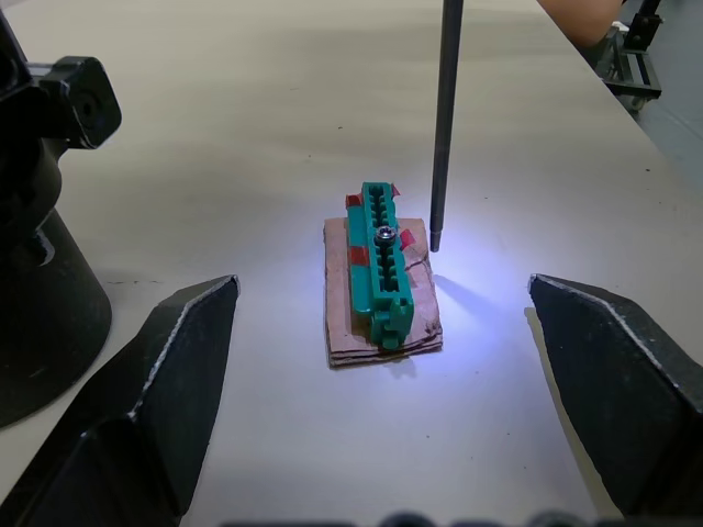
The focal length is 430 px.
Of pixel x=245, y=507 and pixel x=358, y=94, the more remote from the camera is pixel x=358, y=94.
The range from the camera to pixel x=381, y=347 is 3.9 inches.
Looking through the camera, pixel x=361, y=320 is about 4.0 inches away.
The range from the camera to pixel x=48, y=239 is 3.2 inches.
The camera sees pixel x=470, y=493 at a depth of 3.1 inches.
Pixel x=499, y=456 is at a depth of 3.3 inches.
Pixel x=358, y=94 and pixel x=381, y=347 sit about 5.4 inches from each other.
